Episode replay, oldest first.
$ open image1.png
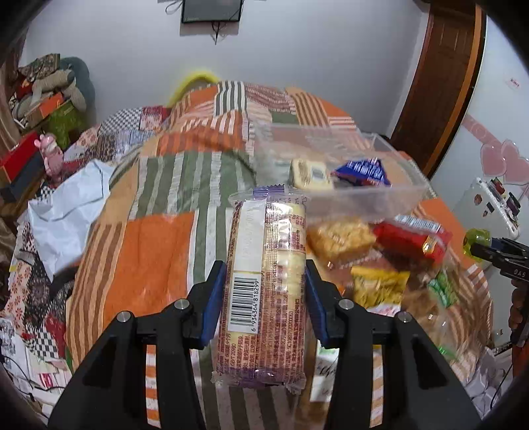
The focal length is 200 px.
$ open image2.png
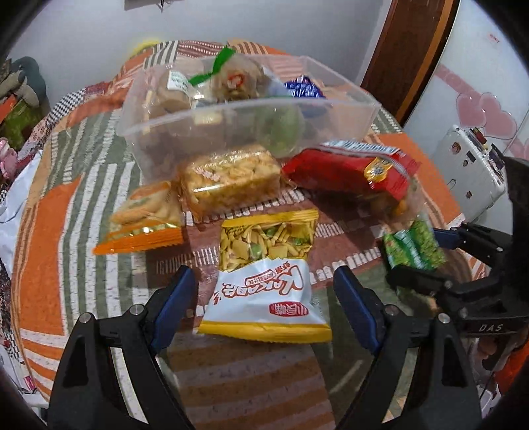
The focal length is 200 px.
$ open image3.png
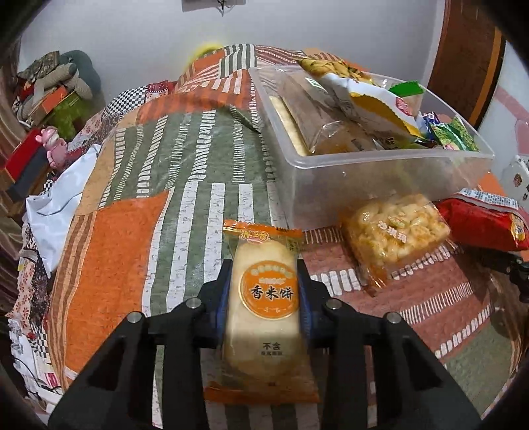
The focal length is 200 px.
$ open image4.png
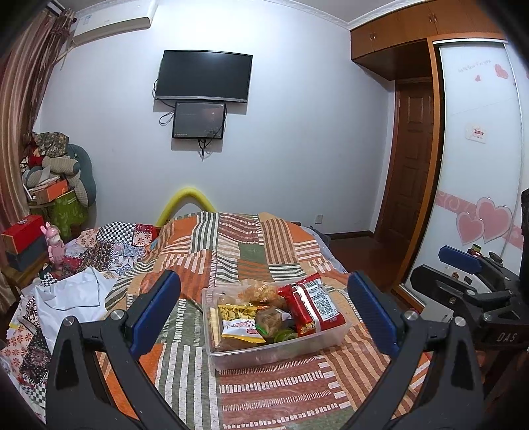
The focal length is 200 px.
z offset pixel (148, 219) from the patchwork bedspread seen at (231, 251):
81.2 centimetres
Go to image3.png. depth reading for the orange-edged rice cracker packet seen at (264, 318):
8.2 centimetres
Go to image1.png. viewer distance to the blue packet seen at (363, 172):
29.0 centimetres
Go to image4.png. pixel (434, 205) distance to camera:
102.4 centimetres
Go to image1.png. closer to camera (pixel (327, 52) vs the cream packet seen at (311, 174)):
the cream packet seen at (311, 174)
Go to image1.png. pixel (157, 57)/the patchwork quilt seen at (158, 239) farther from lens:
pixel (157, 57)
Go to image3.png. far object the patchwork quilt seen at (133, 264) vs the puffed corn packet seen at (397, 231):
the patchwork quilt
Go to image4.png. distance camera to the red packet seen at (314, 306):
31.8 centimetres
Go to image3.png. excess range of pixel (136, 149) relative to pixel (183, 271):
9.0 centimetres
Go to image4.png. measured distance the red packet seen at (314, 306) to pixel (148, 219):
162.0 centimetres
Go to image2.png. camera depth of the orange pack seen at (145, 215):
10.4 centimetres
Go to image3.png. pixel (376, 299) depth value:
10.4 centimetres
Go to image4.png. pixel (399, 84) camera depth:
165.4 centimetres
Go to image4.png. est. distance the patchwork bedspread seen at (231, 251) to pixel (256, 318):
41.8 centimetres
